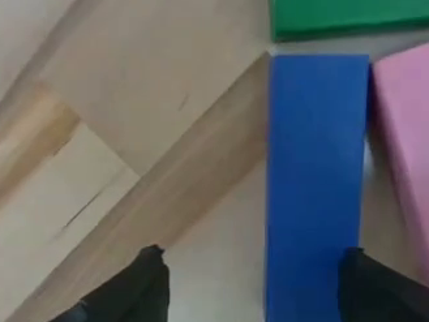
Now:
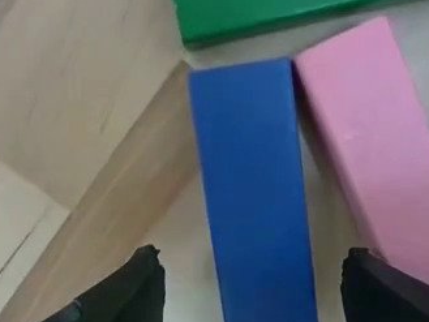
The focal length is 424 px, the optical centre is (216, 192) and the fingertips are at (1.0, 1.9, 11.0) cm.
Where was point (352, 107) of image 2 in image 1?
[421, 115]
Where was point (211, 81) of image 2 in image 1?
[294, 66]
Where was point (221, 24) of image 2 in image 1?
[311, 22]
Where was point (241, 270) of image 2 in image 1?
[288, 253]
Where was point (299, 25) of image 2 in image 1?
[381, 33]
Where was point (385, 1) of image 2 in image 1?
out of view
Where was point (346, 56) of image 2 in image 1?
[422, 67]
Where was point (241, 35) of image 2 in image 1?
[327, 36]
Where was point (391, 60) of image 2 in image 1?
out of view
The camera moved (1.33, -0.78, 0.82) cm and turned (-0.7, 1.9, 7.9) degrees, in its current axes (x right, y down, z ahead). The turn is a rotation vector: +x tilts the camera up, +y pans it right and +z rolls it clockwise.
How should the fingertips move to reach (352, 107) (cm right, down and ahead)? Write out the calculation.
Same point in image 1: (421, 115)
Lens distortion: small
Without the rotation = (421, 115) rotated by (0.7, -1.9, -7.9) degrees = (392, 85)
Disparity in x = 392 - 352 = 40 px
Pixels from centre = 392 - 216 = 176 px
Depth = (focal length · move right - pixels from centre · move ahead) / disparity = (424 · 1.33 - 176 · 0.82) / 40 = (563.92 - 144.32) / 40 = 419.6 / 40 = 10.5 cm
Right of the camera = (x - centre x) · depth / focal length = (352 - 216) · 10.5 / 424 = 3.4 cm
Down from the camera = (y - centre y) · depth / focal length = (107 - 192) · 10.5 / 424 = -2.1 cm
From the fingertips = (right, down, depth) - fingertips = (3.4, -2.1, 10.5) - (1.0, 1.9, 11.0) = (2.4, -4.0, -0.5) cm
Between the fingers? no
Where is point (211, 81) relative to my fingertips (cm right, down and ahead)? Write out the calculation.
Same point in image 1: (294, 66)
Lens distortion: small
Without the rotation = (294, 66) rotated by (0.7, -1.9, -7.9) degrees = (262, 52)
Disparity in x = 262 - 211 = 51 px
Pixels from centre = 262 - 216 = 46 px
Depth = (focal length · move right - pixels from centre · move ahead) / disparity = (424 · 1.33 - 46 · 0.82) / 51 = (563.92 - 37.72) / 51 = 526.2 / 51 = 10.3 cm
Right of the camera = (x - centre x) · depth / focal length = (211 - 216) · 10.3 / 424 = -0.1 cm
Down from the camera = (y - centre y) · depth / focal length = (81 - 192) · 10.3 / 424 = -2.7 cm
From the fingertips = (right, down, depth) - fingertips = (-0.1, -2.7, 10.3) - (1.0, 1.9, 11.0) = (-1.1, -4.6, -0.7) cm
Between the fingers? no
